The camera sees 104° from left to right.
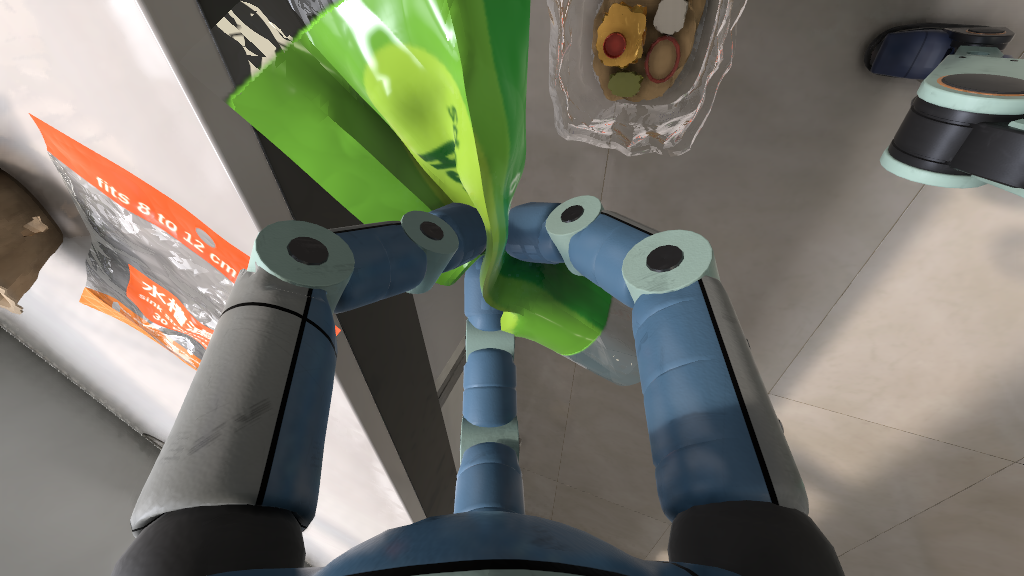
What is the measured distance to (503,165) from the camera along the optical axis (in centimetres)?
9.7

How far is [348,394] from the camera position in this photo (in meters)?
0.284

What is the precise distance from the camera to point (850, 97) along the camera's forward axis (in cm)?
72.3

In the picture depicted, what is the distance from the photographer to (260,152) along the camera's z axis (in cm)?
17.9

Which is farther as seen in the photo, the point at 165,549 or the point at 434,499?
the point at 434,499

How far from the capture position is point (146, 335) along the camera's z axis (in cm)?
35.8

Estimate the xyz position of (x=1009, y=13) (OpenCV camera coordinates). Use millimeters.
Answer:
(738, -407, 596)

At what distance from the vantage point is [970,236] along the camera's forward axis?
2.595 ft

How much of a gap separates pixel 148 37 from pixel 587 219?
162 mm

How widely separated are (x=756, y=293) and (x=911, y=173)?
2.184ft

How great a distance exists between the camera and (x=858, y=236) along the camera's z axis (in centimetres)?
86.5

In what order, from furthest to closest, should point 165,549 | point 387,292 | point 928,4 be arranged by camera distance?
point 928,4
point 387,292
point 165,549

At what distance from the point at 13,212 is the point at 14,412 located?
0.704 metres

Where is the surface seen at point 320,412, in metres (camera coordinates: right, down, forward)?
(-0.029, 0.019, 0.061)

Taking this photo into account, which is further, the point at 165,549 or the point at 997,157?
the point at 997,157

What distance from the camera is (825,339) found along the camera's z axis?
1.053 meters

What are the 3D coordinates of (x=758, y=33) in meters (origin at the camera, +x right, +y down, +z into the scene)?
(0.438, -0.452, 0.713)

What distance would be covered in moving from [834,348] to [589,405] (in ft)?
2.792

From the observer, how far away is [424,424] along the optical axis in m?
0.425

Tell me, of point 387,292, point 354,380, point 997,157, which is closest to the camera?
point 387,292

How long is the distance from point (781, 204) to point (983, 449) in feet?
3.124

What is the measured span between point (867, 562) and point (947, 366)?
119.2cm

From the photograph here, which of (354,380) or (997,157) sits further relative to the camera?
(997,157)
